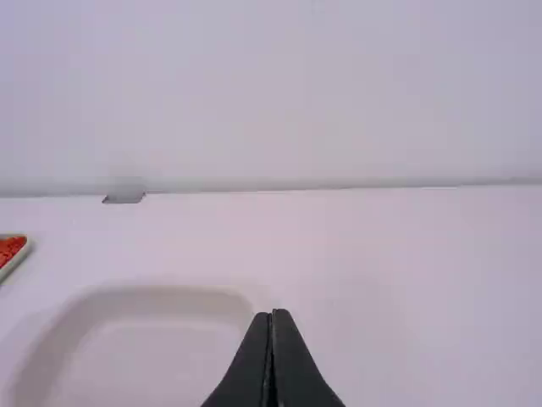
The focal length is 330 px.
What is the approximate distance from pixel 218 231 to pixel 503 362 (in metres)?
0.352

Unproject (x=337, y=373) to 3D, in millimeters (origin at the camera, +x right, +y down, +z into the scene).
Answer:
(57, 144, 286)

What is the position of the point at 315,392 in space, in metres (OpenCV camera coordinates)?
(0.007, 0.031, 0.055)

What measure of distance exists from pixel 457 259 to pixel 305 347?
16.27 inches

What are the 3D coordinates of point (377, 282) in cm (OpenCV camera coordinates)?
(12.1, 8.7, 38.2)

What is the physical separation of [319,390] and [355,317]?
30.4 centimetres

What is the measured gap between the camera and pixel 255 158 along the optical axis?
572 mm

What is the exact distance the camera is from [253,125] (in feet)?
1.788

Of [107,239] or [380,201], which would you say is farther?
[380,201]

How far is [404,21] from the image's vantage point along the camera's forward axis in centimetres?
47.6

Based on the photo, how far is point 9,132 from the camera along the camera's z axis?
0.541m

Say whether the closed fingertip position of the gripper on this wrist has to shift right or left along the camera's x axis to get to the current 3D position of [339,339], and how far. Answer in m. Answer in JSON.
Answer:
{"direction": "right", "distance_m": 0.063}

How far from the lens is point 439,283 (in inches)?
14.88

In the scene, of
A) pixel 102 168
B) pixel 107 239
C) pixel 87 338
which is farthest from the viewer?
pixel 102 168

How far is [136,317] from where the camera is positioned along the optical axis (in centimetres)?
33.6

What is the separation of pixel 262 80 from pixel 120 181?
0.304 meters

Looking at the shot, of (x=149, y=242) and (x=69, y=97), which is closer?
(x=149, y=242)

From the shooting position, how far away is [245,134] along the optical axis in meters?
0.552

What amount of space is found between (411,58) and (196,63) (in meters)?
0.325

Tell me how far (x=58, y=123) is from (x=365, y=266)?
20.58 inches

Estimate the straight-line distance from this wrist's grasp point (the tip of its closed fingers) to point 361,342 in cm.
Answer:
25.2

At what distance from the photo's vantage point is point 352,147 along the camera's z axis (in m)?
0.569

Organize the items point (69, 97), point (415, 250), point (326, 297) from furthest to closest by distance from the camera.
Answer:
1. point (69, 97)
2. point (415, 250)
3. point (326, 297)

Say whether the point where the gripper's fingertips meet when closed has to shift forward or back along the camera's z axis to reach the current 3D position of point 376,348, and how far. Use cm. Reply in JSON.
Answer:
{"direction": "forward", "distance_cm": 21.2}

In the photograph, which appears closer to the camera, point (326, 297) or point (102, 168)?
point (326, 297)

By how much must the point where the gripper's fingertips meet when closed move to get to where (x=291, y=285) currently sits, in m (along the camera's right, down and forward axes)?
(0.022, 0.054, 0.286)

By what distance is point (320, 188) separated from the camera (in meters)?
0.603
